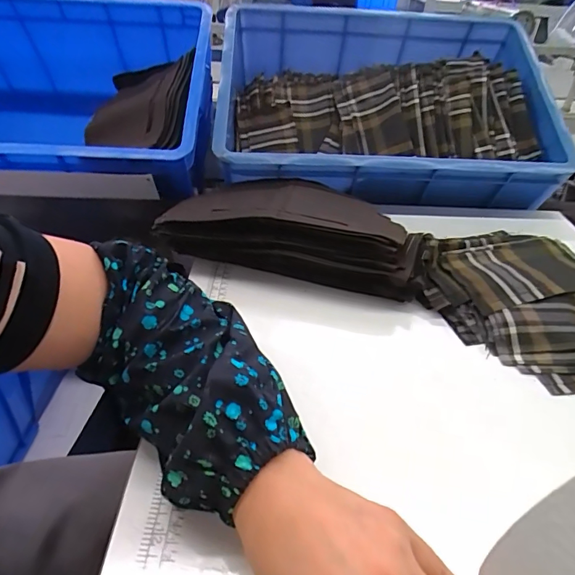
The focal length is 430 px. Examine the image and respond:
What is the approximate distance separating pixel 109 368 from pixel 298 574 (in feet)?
0.66

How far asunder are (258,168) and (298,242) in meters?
0.18

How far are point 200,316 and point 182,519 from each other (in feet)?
0.46

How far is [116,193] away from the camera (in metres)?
0.62

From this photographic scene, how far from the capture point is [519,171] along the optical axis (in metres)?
0.61

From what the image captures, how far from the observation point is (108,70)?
782 millimetres

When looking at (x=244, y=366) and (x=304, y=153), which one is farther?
(x=304, y=153)

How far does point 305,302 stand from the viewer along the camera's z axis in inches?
18.46

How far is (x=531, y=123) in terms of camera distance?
26.06 inches

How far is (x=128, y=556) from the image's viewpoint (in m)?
0.26

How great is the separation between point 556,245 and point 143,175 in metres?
0.55

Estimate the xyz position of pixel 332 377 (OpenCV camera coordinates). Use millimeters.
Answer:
(50, 100, 472)

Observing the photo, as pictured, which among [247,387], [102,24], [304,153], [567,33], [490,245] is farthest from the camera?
[567,33]

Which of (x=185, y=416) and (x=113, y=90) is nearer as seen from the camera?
(x=185, y=416)

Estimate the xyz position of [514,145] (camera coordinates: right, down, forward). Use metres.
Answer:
(0.348, -0.216, 0.651)

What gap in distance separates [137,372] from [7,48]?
0.74 m

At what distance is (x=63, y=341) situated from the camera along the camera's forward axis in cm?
30.3

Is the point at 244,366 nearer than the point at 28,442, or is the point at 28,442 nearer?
the point at 244,366

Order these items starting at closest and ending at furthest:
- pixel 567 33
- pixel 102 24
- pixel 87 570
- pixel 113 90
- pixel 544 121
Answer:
pixel 87 570, pixel 544 121, pixel 102 24, pixel 113 90, pixel 567 33

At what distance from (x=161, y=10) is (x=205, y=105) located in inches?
7.72

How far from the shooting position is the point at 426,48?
78.1 centimetres

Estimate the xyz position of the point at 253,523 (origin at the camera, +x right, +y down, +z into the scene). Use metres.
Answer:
(-0.018, 0.129, 0.233)

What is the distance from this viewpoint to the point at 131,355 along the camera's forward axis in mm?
314
